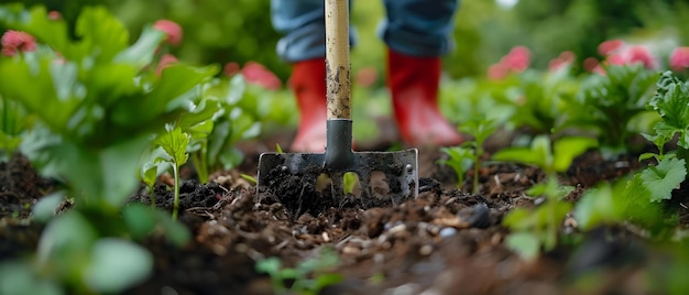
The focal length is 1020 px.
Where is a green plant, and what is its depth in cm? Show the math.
Position in the image: (550, 189)
Opposite edges: (525, 258), (556, 141)
Size in pixels = √((556 - 525)² + (258 - 141)²) = 121 px
Actual size ≈ 11.5 cm
Depth = focal length · actual size / size in pixels = 1020 · 11.5 / 121 = 96.9 cm
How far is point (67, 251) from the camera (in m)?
0.899
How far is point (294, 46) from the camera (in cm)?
212.7
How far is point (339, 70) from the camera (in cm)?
139.8
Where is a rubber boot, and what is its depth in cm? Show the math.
Position in the image: (418, 100)
Opposite edges: (400, 53), (435, 145)
Size in pixels = √((435 - 400)² + (145 - 53)²) = 98 px
Actual size ≈ 22.2 cm
Depth = focal length · actual size / size in pixels = 1020 · 22.2 / 98 = 231.1 cm
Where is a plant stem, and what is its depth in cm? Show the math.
Position in the image: (176, 190)
Opposite edges: (175, 219), (176, 162)
Size in pixels = √((176 - 175)² + (219 - 162)²) = 57 px
Actual size ≈ 6.6 cm
Depth = focal length · actual size / size in pixels = 1020 · 6.6 / 57 = 118.1 cm
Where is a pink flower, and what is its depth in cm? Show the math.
Position in the image: (632, 56)
Opposite edges: (608, 54), (655, 58)
Size in pixels = √((655 - 608)² + (58 - 54)²) = 47 px
Actual size ≈ 12.4 cm
Depth = focal length · actual size / size in pixels = 1020 · 12.4 / 47 = 269.1 cm
